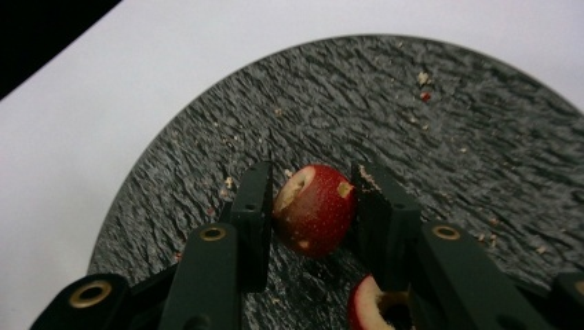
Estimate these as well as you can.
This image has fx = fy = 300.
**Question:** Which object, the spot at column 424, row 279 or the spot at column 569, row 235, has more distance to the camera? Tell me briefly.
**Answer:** My answer is the spot at column 569, row 235.

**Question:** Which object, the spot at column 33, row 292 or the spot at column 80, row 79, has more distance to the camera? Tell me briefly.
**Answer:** My answer is the spot at column 80, row 79.

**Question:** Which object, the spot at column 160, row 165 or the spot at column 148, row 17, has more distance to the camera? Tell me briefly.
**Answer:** My answer is the spot at column 148, row 17.

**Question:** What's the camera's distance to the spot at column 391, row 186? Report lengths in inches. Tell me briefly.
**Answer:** Approximately 3.1 in.

